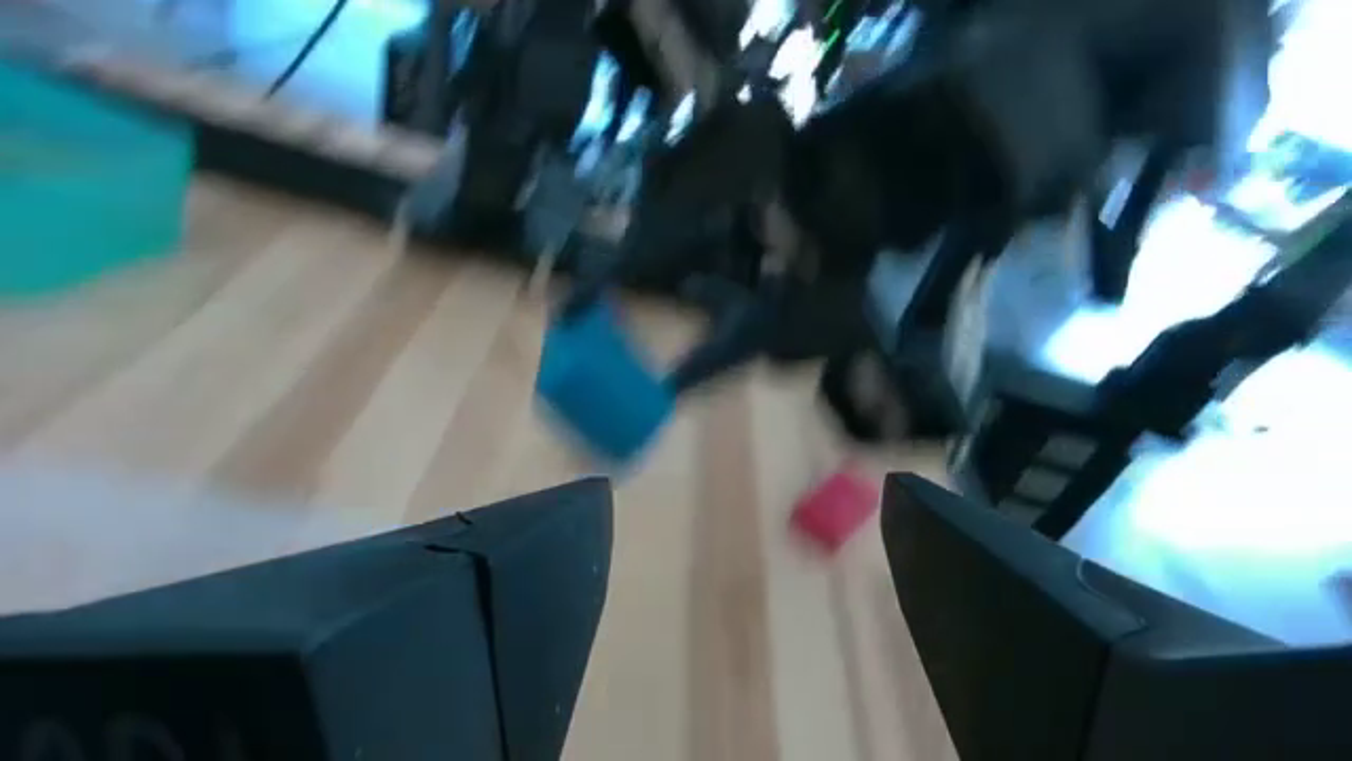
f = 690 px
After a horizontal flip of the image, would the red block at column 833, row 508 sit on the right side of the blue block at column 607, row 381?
no
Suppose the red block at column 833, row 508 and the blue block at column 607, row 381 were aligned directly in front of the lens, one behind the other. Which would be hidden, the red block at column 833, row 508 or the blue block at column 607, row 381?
the red block
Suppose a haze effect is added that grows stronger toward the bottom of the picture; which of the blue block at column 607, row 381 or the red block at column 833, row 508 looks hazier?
the red block
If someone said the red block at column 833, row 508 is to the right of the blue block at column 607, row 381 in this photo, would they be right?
yes
